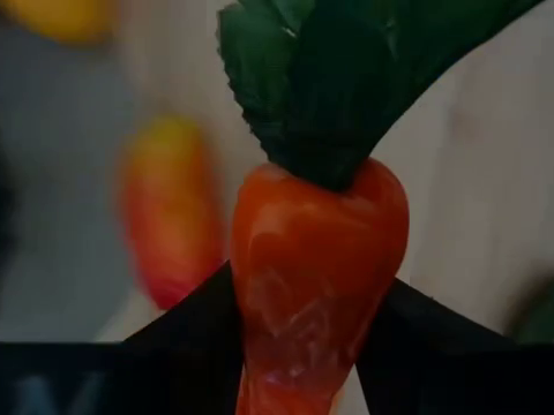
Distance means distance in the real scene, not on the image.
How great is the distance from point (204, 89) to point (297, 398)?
20.0 cm

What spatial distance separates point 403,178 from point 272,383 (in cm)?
19.9

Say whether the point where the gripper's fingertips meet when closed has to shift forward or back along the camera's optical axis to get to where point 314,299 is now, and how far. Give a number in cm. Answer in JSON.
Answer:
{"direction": "back", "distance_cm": 3.6}

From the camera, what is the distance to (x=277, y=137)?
2.77 inches

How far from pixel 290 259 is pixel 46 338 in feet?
0.973

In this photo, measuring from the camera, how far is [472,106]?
243 millimetres

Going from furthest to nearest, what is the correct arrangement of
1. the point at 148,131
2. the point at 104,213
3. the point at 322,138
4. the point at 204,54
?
the point at 104,213
the point at 204,54
the point at 148,131
the point at 322,138

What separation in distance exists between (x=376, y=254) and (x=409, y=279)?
0.222 m

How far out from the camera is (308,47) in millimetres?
61

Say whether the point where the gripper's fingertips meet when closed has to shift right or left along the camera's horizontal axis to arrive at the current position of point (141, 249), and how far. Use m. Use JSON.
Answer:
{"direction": "left", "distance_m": 0.085}

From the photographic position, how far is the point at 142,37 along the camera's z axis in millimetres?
231

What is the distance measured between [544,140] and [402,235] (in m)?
0.238

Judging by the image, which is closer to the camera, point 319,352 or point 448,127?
point 319,352

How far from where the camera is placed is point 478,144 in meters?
0.250

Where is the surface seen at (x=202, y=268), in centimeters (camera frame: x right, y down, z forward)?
(-4.3, 3.5, 21.2)

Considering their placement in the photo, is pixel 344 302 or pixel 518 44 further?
pixel 518 44

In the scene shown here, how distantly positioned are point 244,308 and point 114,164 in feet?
0.677

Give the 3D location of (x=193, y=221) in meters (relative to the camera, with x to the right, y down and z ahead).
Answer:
(-0.046, 0.008, 0.206)

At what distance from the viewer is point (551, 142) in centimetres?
25.0

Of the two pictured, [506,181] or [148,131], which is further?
[506,181]

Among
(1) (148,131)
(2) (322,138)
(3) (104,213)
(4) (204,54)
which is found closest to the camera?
(2) (322,138)

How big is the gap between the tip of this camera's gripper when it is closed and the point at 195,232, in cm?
11.0

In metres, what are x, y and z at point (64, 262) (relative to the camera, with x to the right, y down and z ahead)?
(-0.157, 0.040, 0.268)

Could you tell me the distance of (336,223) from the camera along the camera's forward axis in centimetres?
6.8

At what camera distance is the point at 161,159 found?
206mm

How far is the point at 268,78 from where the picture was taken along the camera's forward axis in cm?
6.6

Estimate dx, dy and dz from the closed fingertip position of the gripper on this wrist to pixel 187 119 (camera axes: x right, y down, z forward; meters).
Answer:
(-0.065, -0.078, 0.134)
